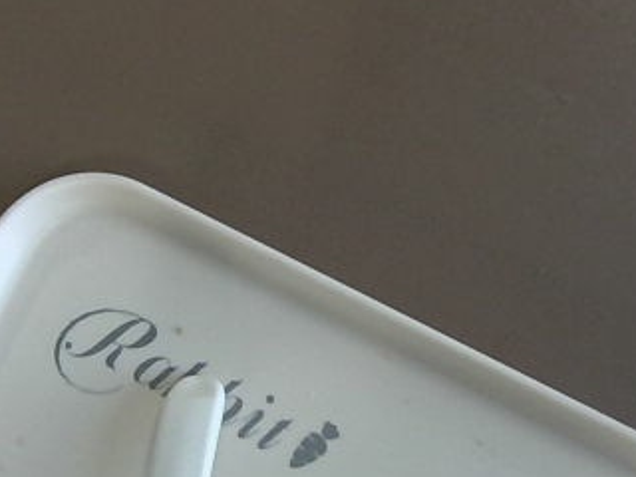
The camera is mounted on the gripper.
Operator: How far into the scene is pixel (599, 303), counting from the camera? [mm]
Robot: 262 millimetres
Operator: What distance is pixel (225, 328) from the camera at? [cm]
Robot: 27.1 centimetres
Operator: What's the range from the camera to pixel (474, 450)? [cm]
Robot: 25.9 centimetres
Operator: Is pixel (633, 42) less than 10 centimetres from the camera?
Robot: no
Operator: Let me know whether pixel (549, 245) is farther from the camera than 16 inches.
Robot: no
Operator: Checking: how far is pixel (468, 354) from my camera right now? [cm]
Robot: 25.7 centimetres
